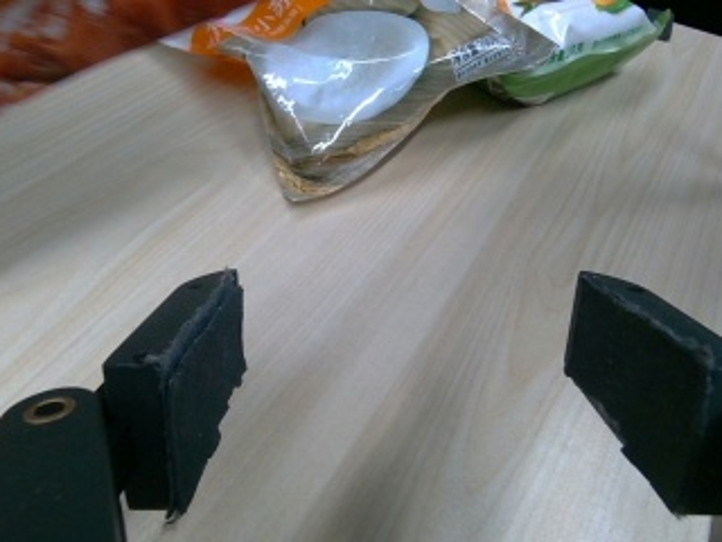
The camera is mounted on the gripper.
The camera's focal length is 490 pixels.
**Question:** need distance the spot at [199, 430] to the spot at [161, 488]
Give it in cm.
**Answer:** 1.1

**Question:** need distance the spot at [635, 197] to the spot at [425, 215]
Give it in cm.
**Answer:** 11.0

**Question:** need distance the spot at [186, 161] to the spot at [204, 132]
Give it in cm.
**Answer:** 2.4

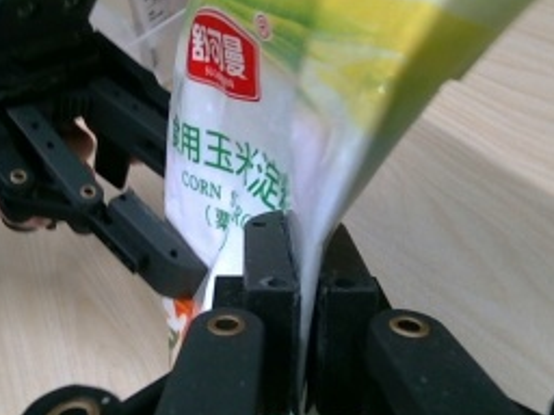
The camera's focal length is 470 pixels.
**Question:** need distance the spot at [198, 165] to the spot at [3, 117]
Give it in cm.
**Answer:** 8.2

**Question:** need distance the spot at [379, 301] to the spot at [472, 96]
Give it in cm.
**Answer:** 26.0

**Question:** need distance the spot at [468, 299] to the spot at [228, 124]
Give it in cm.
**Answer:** 15.3

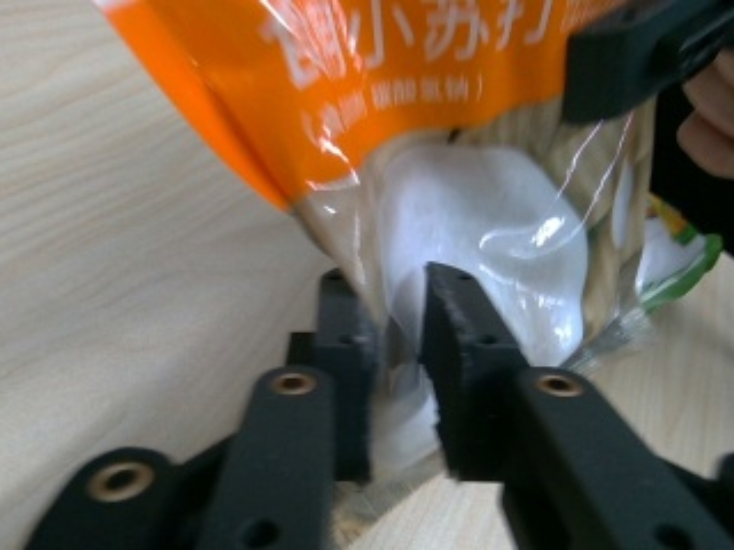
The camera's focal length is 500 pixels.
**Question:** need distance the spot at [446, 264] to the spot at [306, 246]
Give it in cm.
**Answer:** 10.1

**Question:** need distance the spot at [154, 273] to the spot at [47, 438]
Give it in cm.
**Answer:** 5.9

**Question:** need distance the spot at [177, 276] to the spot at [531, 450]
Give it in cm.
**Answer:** 13.3

